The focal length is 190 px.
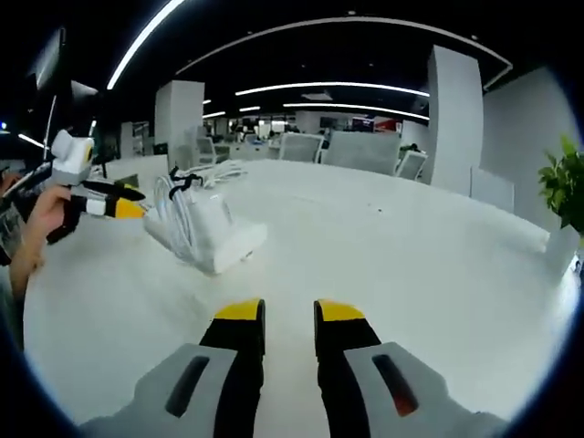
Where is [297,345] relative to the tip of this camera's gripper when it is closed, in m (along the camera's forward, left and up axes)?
(-0.010, 0.007, -0.037)

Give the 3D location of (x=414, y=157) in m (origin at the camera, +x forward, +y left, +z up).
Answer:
(1.303, -1.018, 0.503)

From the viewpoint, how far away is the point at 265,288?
0.564 ft

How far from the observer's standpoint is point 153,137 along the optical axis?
3.824 metres

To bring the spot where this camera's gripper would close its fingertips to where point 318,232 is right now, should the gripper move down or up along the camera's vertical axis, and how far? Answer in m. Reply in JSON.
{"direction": "up", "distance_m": 0.035}

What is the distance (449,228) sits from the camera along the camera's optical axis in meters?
0.315

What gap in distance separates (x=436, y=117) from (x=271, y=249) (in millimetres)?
2573

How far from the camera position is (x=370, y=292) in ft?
0.552

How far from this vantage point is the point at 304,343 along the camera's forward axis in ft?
0.391

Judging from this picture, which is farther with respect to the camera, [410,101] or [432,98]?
[410,101]

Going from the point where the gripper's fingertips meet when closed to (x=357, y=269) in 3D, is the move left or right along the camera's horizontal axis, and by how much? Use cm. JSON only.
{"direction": "right", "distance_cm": 6.2}

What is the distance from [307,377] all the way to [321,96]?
16.964ft

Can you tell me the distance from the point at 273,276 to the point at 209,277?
0.066m

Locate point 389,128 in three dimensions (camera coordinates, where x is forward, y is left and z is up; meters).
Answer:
(3.856, -2.350, 2.170)

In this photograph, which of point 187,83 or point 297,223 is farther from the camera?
point 187,83

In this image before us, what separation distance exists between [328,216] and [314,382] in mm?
275

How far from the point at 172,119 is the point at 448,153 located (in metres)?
5.101

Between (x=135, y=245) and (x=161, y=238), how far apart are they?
5.0 cm

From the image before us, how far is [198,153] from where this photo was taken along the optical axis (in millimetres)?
3031

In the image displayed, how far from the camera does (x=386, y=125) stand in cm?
386.4

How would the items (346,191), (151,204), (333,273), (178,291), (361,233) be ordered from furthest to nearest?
(346,191) > (151,204) > (361,233) > (333,273) > (178,291)

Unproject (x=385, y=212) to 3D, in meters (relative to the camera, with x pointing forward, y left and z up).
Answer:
(0.379, -0.201, 0.013)

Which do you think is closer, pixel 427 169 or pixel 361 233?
pixel 361 233

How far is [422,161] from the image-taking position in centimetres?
138.0

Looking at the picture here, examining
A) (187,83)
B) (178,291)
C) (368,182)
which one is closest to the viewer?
(178,291)

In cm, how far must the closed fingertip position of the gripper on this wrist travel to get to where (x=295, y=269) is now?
7.3

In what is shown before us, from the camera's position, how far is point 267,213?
0.337 metres
